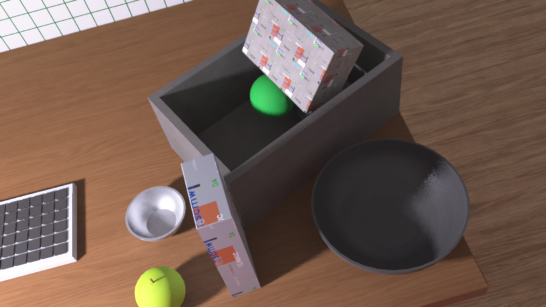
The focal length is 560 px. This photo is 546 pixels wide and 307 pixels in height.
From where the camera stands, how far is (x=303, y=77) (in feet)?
2.399

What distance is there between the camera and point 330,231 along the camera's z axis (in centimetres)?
73.0

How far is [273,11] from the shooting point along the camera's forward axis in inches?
29.09

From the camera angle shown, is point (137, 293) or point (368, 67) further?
point (368, 67)

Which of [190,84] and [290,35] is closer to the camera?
[290,35]

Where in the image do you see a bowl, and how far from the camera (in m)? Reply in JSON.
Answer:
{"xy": [155, 214], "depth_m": 0.807}

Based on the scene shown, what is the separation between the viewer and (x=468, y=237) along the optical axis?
1.622 meters

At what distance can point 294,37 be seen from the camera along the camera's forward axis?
724 mm

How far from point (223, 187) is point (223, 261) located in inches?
3.82

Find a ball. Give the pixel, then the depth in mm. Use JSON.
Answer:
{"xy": [269, 98], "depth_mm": 779}

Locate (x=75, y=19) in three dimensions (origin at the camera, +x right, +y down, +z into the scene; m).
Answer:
(-0.378, -0.257, 1.065)

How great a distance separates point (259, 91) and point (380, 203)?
9.04 inches

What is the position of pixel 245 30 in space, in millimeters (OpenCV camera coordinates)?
(-50, -226, 1019)

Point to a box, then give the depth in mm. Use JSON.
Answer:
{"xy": [301, 50], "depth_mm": 721}

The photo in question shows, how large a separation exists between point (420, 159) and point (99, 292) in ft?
1.545

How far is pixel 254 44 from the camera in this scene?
78.4 centimetres

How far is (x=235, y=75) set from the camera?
0.856 m

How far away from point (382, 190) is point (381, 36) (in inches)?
58.77

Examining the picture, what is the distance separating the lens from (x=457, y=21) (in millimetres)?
2144

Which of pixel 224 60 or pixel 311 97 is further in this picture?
pixel 224 60
